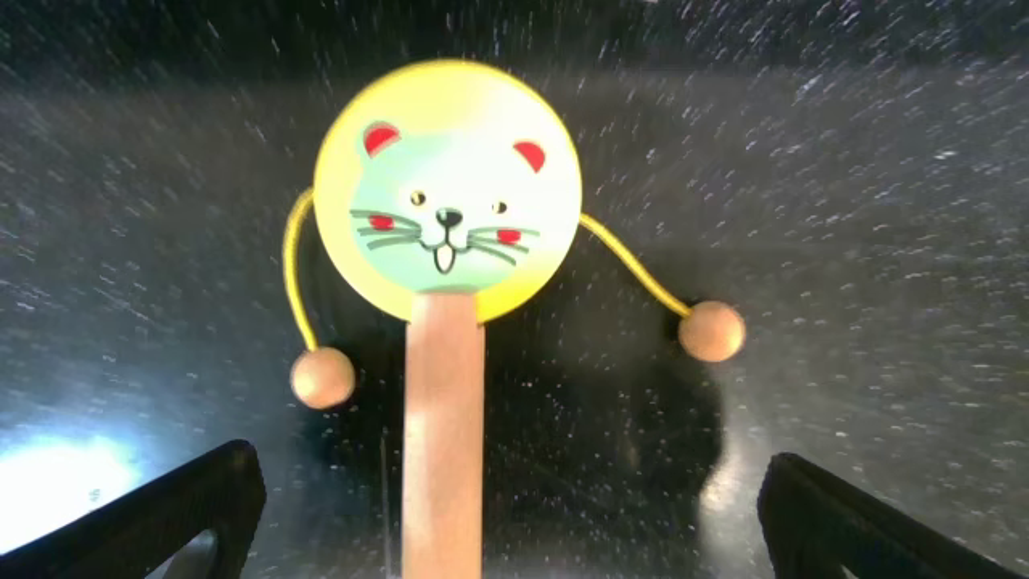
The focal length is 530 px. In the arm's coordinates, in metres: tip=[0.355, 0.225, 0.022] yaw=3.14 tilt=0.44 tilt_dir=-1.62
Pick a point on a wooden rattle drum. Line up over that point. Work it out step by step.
Wooden rattle drum: at (447, 192)
Going straight down, the gripper lands at: (513, 448)
Gap right in the picture ≈ -0.012 m
Gap up in the picture ≈ 0.047 m
Picture right, in the arm's axes = (cos(yaw), sin(yaw)) = (cos(3.14), sin(3.14)) = (-1.000, 0.002)
Picture up, in the arm's axes = (-sin(yaw), cos(yaw)) = (-0.002, -1.000)
Move = gap right × picture right + gap up × picture up = -0.012 × (-1.000, 0.002) + 0.047 × (-0.002, -1.000) = (0.012, -0.047) m
Target = tip + move = (0.355, 0.225) + (0.012, -0.047) = (0.367, 0.178) m
Distance to move = √(0.012² + (-0.047)²) = 0.049 m
Already lined up (within 0.02 m)? 0.049 ≥ 0.02, so no
